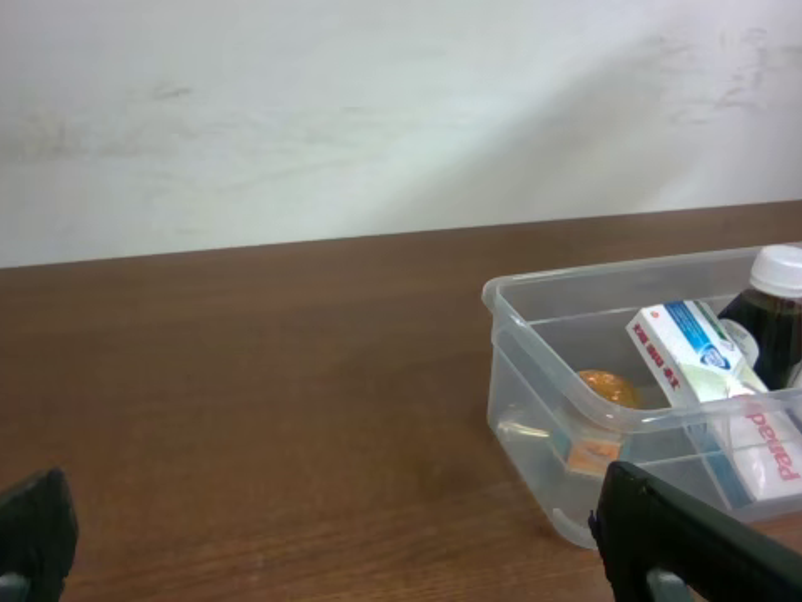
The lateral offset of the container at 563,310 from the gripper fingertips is 13.9 cm right.
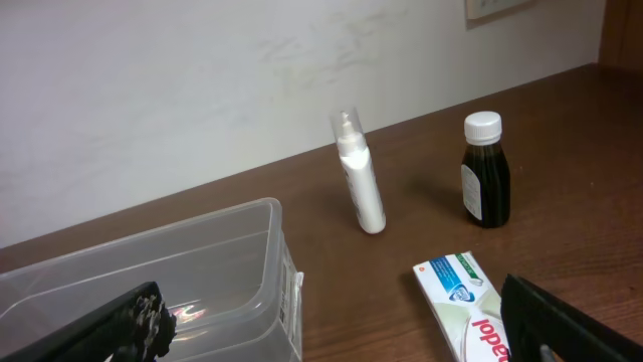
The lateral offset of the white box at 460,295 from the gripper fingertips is 10.5 cm right.
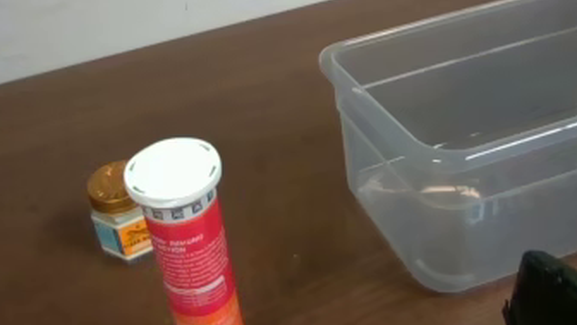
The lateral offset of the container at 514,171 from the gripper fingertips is 11.7 cm right.
